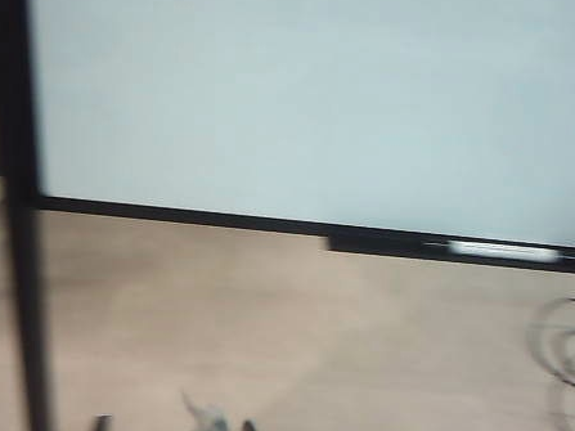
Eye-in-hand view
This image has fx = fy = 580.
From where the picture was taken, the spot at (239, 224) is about 624 mm away.
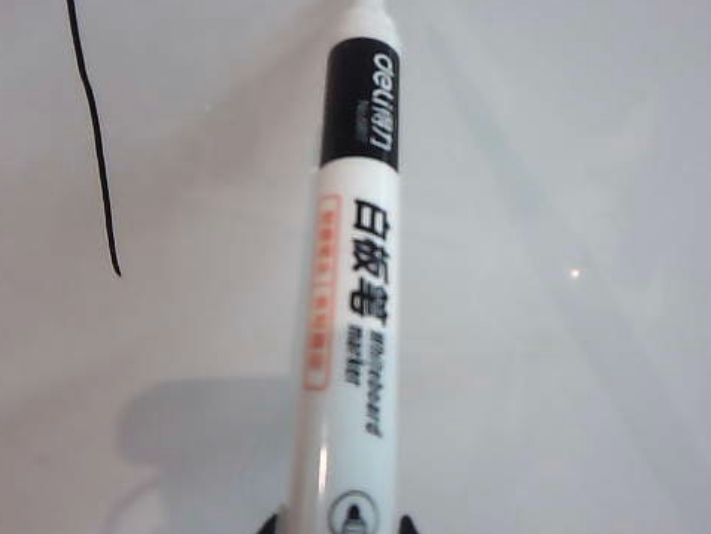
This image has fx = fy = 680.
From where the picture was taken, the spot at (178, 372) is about 247 mm away.
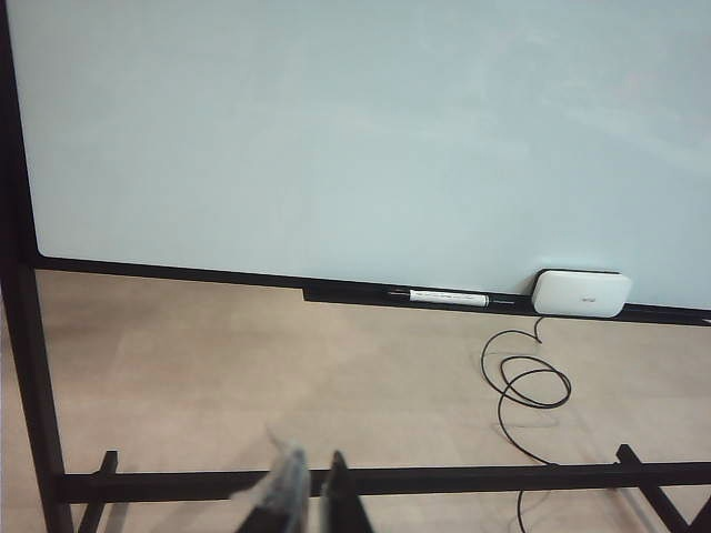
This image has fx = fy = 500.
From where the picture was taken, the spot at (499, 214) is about 623 mm away.
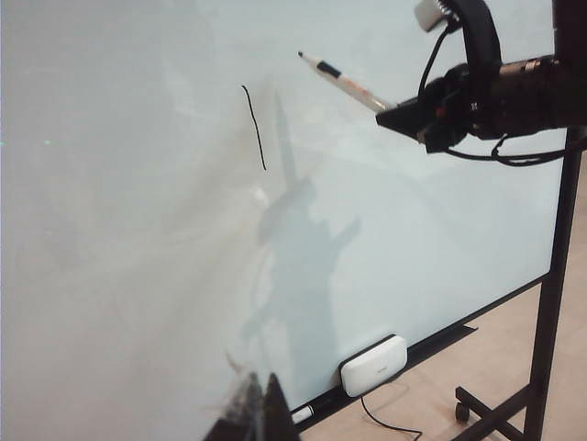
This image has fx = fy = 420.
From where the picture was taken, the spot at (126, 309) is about 490 mm away.
